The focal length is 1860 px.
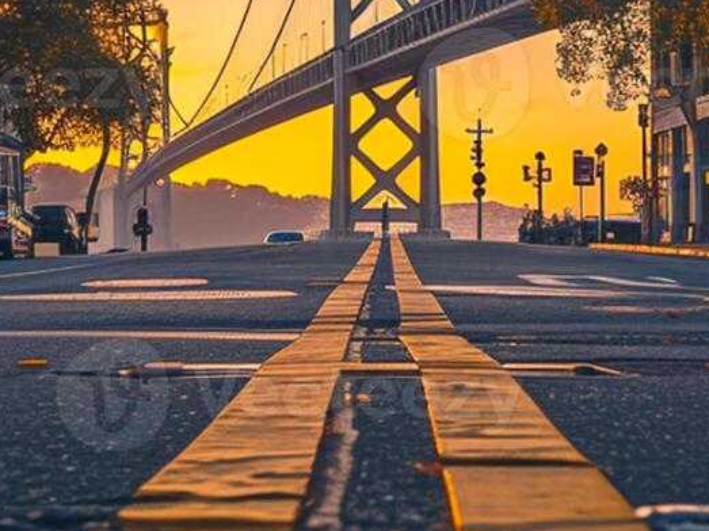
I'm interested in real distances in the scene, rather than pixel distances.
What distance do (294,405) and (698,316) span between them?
5279 mm

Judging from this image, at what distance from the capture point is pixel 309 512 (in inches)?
104

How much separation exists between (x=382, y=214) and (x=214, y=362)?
67242mm

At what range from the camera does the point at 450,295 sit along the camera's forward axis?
1154 cm

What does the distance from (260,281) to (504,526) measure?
1261 cm

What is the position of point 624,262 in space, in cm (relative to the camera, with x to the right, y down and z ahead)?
(363, -5, 2501)

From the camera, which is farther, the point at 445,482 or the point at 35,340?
the point at 35,340

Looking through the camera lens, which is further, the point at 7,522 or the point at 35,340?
the point at 35,340

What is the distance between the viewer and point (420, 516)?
261 centimetres

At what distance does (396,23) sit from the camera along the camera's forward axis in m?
71.0

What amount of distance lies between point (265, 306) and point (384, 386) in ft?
18.0

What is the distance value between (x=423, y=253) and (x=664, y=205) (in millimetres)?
45532

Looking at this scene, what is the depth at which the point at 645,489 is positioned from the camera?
2970 mm

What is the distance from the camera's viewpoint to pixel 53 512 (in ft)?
8.96

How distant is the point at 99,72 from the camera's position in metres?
48.2

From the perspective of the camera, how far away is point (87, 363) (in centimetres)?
585

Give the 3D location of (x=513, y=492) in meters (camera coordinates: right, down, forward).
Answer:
(0.23, 0.33, 2.72)

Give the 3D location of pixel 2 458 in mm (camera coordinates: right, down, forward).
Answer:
(-641, 349, 3435)

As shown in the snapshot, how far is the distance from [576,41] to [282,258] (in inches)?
865

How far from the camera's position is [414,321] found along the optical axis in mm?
8217
